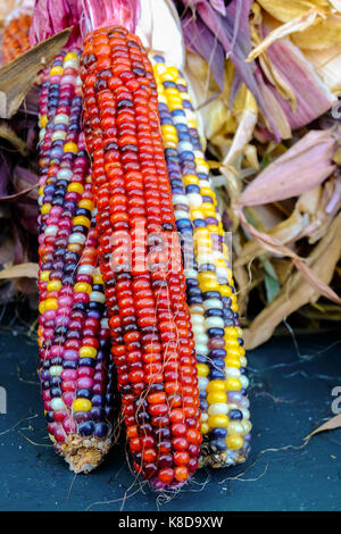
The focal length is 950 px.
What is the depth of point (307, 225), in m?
0.51
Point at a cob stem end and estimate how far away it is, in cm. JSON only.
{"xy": [83, 452], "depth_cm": 37.9}
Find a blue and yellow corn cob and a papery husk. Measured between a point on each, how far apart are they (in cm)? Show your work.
Blue and yellow corn cob: at (207, 277), depth ≈ 40.7 cm
Papery husk: at (293, 170), depth ≈ 49.1 cm
Difference across the image ≈ 7.2 cm
Depth difference = 49.1 − 40.7 = 8.4 cm
Straight-line distance = √(difference across the image² + depth difference²) = √(7.2² + 8.4²) = 11.1 cm
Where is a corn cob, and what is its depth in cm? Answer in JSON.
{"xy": [132, 285], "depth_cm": 37.4}
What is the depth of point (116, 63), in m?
0.40
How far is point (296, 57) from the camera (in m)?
0.49
